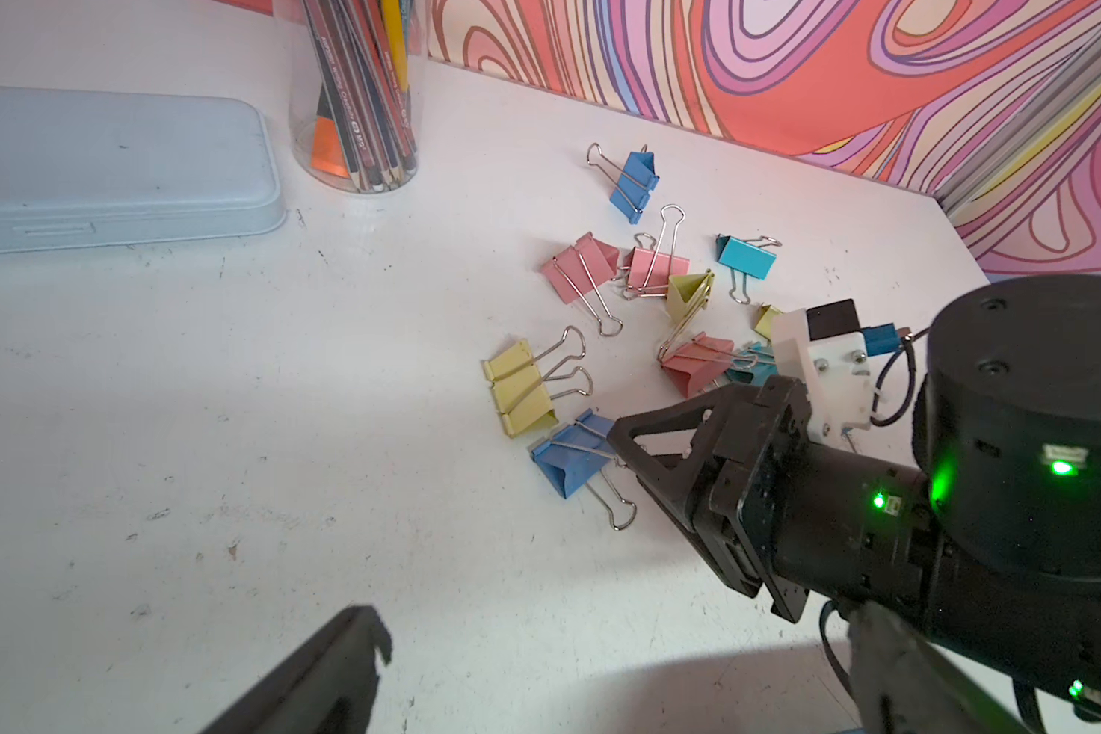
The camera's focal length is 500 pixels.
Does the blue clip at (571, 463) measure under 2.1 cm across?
no
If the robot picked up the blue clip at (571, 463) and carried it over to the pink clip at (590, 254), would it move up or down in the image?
up
